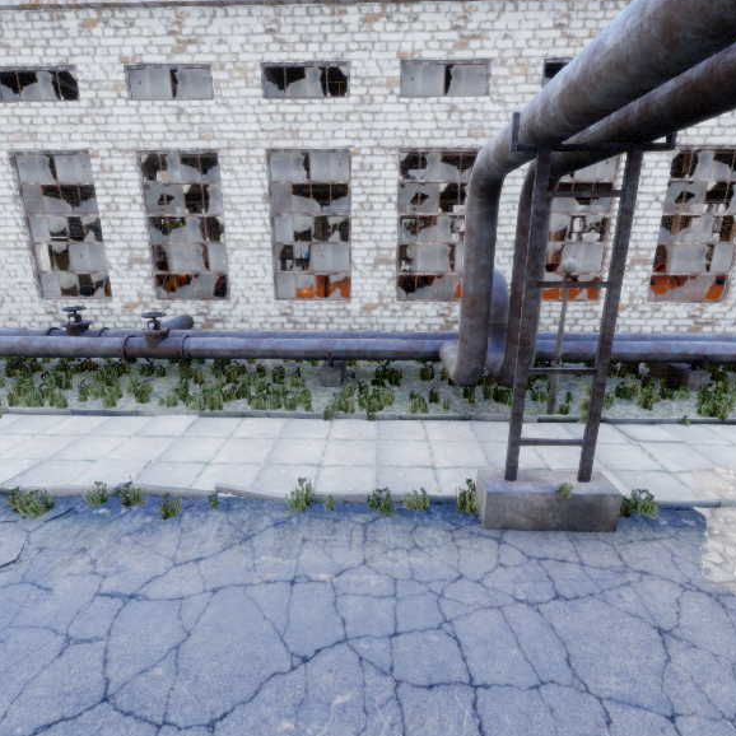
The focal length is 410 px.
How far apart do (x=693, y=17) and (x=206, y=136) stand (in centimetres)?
1471

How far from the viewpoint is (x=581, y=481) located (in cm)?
565

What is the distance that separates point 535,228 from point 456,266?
2449 cm

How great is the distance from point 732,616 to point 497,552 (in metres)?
2.36

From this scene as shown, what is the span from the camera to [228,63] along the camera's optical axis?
12878mm

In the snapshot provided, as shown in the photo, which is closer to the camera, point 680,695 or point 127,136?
point 680,695

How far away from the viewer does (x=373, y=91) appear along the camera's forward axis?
12993 millimetres

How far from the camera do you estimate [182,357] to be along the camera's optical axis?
435 inches

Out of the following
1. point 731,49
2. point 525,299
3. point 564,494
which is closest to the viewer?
point 731,49

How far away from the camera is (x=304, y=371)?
12666 millimetres

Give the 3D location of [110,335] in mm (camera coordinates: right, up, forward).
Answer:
(-7709, 989, 12109)

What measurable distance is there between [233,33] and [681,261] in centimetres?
5672

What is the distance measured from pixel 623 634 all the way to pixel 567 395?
6.89 m

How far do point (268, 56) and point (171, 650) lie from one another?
1553 cm

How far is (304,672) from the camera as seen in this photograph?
376cm

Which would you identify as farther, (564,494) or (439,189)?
(439,189)

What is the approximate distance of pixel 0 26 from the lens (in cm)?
1275

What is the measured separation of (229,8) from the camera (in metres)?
12.5

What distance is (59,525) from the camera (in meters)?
5.68

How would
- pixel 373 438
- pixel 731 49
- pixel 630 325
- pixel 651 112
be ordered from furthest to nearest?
pixel 630 325
pixel 373 438
pixel 651 112
pixel 731 49

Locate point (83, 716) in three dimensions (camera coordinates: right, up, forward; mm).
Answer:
(-2340, -2857, 3412)

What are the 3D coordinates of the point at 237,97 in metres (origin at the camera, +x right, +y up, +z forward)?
(-4.30, 8.93, 13.15)

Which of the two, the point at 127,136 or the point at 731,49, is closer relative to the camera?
the point at 731,49
